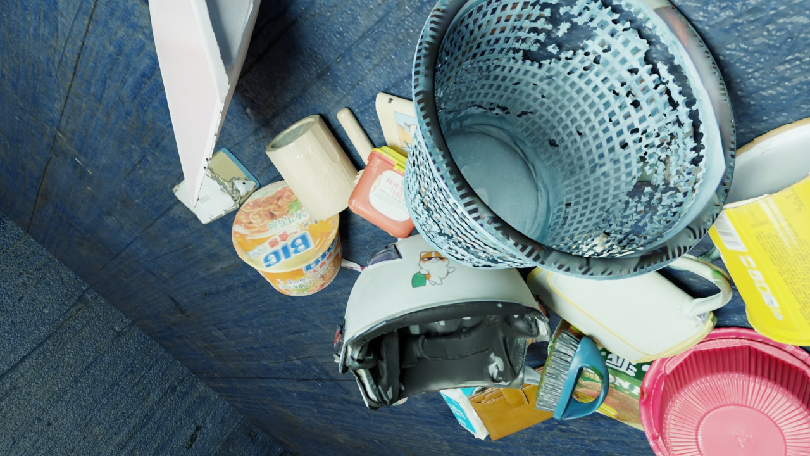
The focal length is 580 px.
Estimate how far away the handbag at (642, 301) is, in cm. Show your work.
Edge pixels: (534, 294), (728, 276)
Real span ≈ 19.5 cm
Span in the image = √((728 - 534)² + (294 - 276)²) = 195 px
Depth = focal length × real span / span in the image = 580 × 19.5 / 195 = 58.0 cm
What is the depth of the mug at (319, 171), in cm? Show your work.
Edge pixels: (290, 125), (347, 206)
Real span ≈ 12.2 cm
Span in the image = √((347 - 290)² + (206 - 125)²) = 99 px
Depth = focal length × real span / span in the image = 580 × 12.2 / 99 = 71.5 cm
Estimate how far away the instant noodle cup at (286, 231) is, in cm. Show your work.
Edge pixels: (239, 208), (338, 271)
Real span ≈ 17.0 cm
Span in the image = √((338 - 239)² + (271 - 208)²) = 117 px
Depth = focal length × real span / span in the image = 580 × 17.0 / 117 = 84.3 cm
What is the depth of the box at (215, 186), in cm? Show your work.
Edge pixels: (191, 211), (242, 163)
Real span ≈ 11.5 cm
Span in the image = √((242 - 191)² + (211 - 163)²) = 70 px
Depth = focal length × real span / span in the image = 580 × 11.5 / 70 = 95.3 cm
